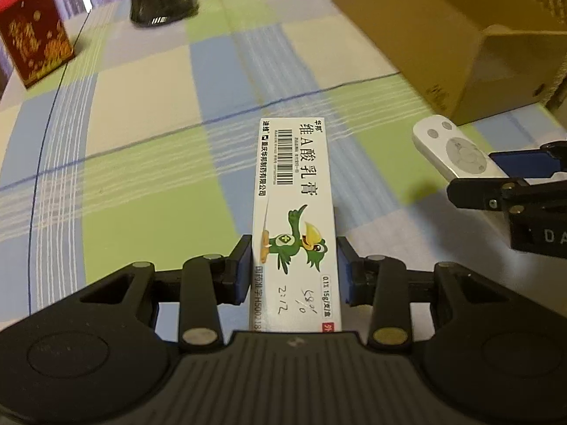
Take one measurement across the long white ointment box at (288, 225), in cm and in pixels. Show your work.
Real span ~ 3.7 cm
Opposite edges: (252, 225), (334, 225)
Span in the image = 334 - 252 = 82 px
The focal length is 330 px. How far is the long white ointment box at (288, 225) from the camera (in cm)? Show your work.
Depth = focal length * real span / span in the image = 330 * 3.7 / 82 = 14.9 cm
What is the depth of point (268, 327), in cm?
11.9
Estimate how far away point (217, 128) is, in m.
0.341
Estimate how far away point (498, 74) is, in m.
0.296
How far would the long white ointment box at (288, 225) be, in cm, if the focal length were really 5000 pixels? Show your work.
Depth = focal length * real span / span in the image = 5000 * 3.7 / 82 = 225.6 cm
